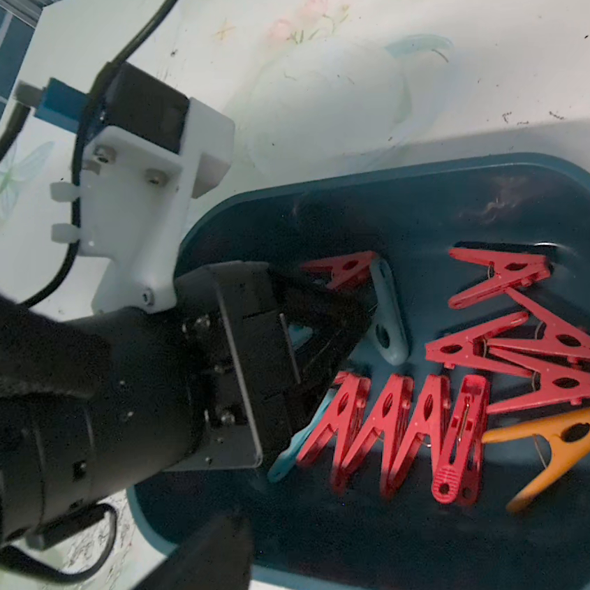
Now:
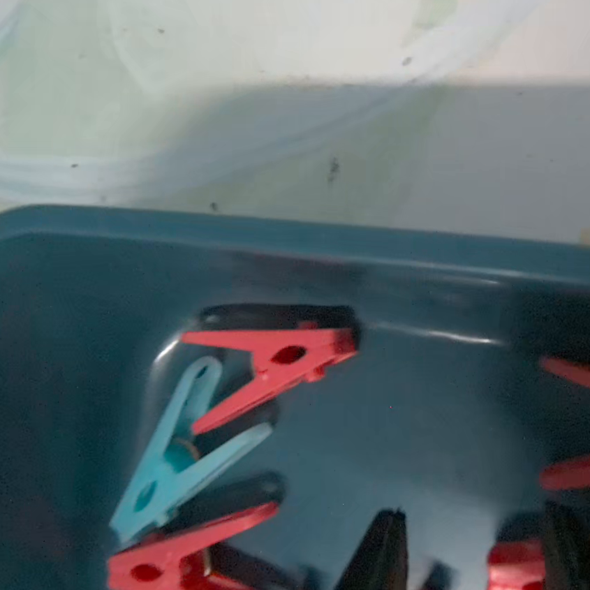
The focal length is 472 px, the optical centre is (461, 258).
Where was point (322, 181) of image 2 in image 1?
hidden
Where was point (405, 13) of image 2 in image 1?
[389, 117]
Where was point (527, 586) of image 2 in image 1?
[442, 348]
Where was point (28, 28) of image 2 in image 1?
hidden
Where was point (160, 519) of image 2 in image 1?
hidden
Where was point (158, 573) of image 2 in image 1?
hidden
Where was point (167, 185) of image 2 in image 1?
hidden
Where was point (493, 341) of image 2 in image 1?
[430, 253]
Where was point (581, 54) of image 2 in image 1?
[468, 122]
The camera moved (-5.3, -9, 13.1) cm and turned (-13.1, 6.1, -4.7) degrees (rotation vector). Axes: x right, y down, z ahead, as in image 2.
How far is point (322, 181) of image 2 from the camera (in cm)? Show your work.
In image 1: hidden, so can't triangulate
Estimated depth ≈ 15.9 cm
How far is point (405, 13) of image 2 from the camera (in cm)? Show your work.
In image 1: (389, 117)
Lens distortion: small, but non-square pixels can throw off triangulation
Estimated depth ≈ 15.9 cm
